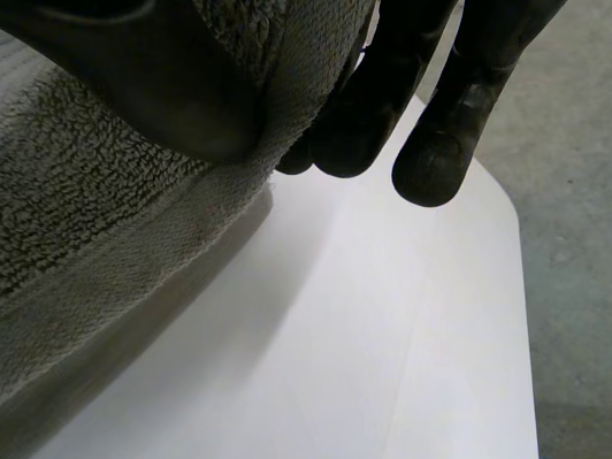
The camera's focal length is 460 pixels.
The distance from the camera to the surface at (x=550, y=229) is 25in.
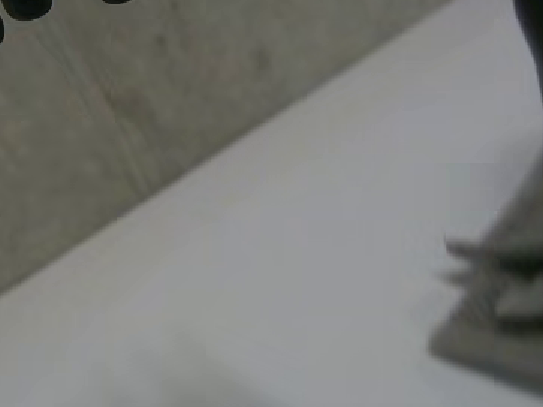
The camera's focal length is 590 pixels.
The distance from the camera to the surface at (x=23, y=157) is 23in.
